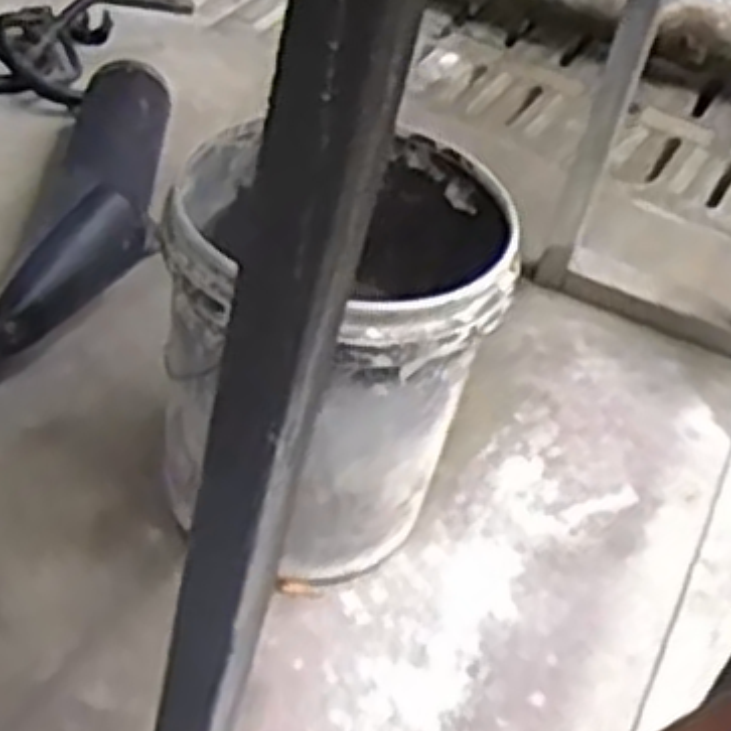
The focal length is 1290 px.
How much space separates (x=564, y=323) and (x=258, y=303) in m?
1.10

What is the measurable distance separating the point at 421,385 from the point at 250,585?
0.45 m

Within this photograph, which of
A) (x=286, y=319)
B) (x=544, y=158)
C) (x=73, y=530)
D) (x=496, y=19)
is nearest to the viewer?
(x=286, y=319)

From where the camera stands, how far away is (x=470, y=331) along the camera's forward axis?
1065 millimetres

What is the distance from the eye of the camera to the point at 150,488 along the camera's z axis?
1.27m

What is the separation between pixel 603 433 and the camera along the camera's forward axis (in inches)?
58.98

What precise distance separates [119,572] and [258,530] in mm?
602

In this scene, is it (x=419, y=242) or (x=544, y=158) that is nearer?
(x=419, y=242)

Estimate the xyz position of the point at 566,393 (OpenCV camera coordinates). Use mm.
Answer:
(234, 33, 1530)

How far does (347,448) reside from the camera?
3.655 ft

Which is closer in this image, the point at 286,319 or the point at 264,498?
the point at 286,319

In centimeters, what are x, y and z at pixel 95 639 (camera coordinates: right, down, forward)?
(-24.3, 24.7, 115.7)

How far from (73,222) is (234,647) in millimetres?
805

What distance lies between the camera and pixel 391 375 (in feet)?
3.49

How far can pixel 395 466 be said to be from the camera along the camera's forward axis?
1.17 meters

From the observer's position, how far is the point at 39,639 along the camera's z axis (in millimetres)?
1153

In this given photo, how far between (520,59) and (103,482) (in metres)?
1.14

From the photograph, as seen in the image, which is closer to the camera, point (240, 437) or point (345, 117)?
point (345, 117)

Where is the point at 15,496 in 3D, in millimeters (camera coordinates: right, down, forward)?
(-345, 129, 1256)

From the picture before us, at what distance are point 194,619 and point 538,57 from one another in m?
1.59

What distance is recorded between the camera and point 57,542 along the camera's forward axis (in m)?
1.22

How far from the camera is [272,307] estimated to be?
1.822 feet

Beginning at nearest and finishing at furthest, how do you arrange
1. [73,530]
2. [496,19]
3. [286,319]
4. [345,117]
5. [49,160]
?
1. [345,117]
2. [286,319]
3. [73,530]
4. [49,160]
5. [496,19]
